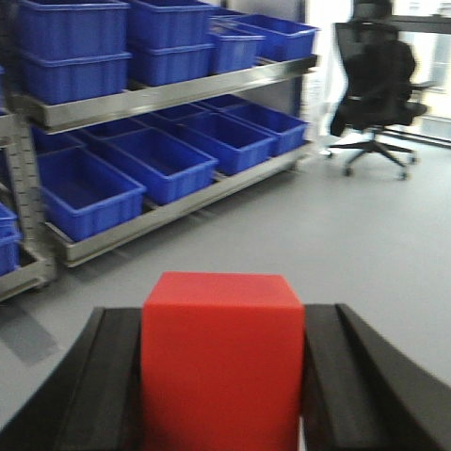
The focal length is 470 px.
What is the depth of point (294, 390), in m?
0.097
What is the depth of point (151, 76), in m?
1.808
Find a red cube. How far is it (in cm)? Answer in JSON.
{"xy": [223, 334], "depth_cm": 9.3}
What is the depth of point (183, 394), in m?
0.095
